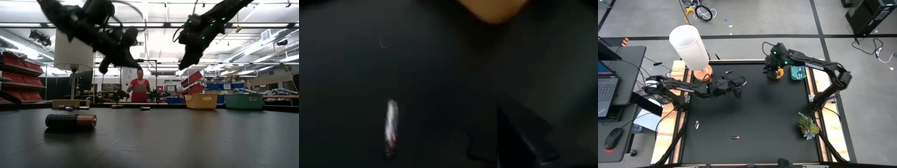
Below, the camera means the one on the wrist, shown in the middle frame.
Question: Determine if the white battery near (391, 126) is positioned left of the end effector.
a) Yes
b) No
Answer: a

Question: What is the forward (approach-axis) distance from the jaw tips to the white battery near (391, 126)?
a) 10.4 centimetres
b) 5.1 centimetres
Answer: a

